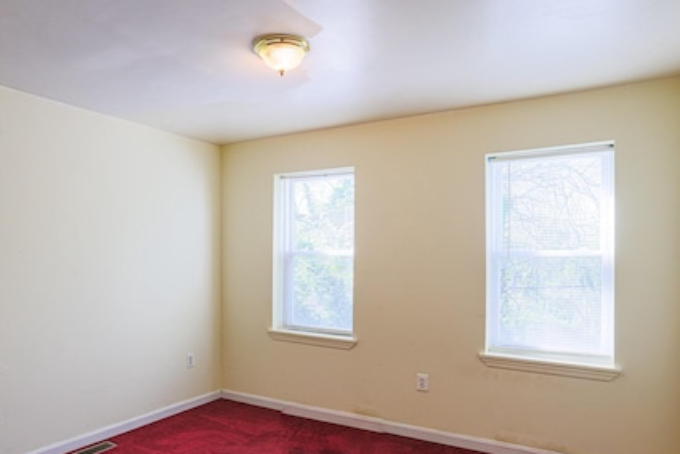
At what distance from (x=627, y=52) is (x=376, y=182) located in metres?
1.73

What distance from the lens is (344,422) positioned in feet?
13.3

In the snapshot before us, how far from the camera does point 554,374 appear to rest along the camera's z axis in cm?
342

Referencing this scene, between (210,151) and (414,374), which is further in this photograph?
(210,151)

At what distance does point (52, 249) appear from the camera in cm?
323

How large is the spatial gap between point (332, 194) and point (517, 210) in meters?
1.40

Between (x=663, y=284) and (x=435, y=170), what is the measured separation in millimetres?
1494

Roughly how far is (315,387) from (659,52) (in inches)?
120

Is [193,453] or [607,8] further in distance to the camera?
[193,453]

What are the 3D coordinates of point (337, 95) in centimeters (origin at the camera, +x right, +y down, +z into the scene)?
(-3, -80, 340)

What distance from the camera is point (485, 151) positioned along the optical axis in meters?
3.71

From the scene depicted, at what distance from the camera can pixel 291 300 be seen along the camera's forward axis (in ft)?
14.8

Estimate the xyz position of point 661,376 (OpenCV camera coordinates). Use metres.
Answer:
(1.79, 0.85, 3.20)

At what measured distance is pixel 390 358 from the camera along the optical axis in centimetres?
395

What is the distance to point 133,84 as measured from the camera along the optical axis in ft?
9.91

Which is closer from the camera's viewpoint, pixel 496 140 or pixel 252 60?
pixel 252 60

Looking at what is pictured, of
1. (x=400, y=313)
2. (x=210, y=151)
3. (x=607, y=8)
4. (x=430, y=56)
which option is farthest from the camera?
(x=210, y=151)

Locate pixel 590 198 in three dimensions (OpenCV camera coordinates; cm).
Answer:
(150, -16, 349)

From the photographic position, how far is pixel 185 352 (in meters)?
4.27

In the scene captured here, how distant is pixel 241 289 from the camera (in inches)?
182

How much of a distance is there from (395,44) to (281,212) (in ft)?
7.25

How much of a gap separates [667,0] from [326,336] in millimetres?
2922

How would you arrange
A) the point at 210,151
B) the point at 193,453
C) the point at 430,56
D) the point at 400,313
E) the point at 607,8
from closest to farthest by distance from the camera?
the point at 607,8 → the point at 430,56 → the point at 193,453 → the point at 400,313 → the point at 210,151
